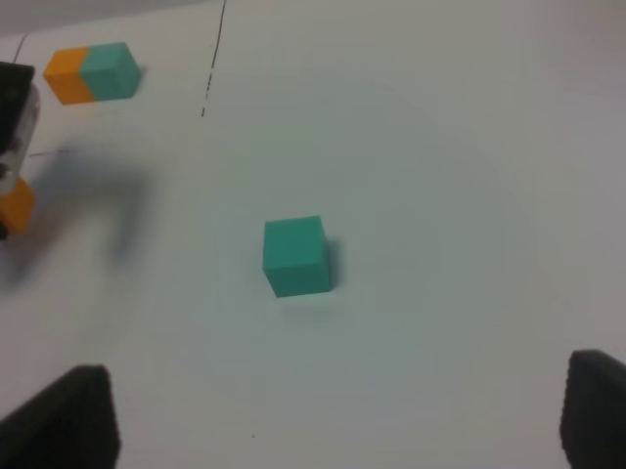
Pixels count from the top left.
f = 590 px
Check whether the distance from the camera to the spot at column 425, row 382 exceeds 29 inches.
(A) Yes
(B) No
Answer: (B)
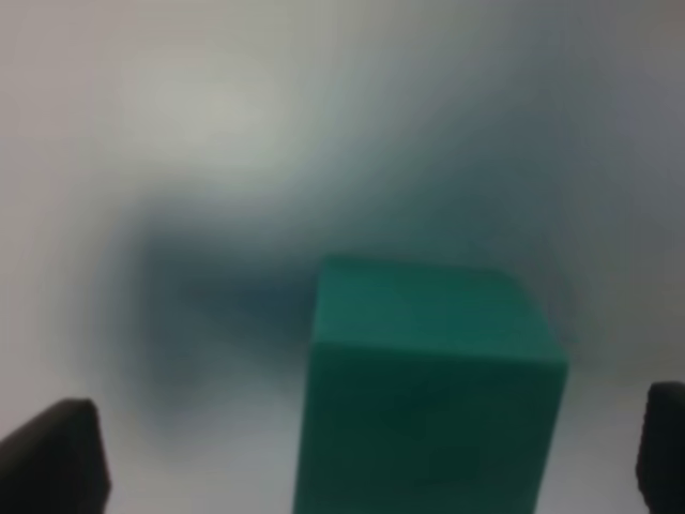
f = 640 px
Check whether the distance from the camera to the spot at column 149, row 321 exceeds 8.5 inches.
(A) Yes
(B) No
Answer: (B)
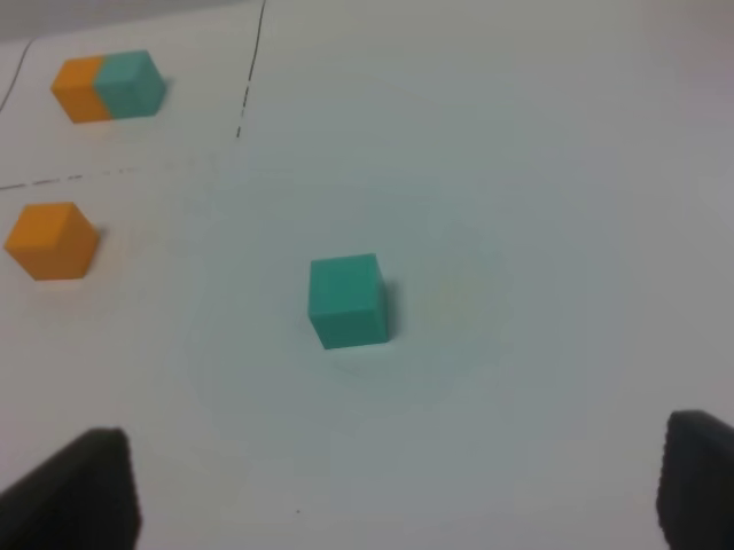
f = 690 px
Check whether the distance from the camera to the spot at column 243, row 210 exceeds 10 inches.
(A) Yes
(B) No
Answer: (A)
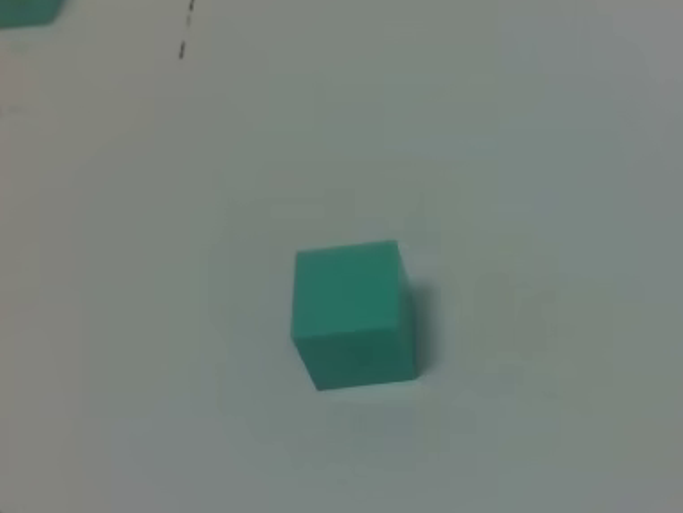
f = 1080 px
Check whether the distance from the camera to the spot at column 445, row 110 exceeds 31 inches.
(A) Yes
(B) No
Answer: (B)
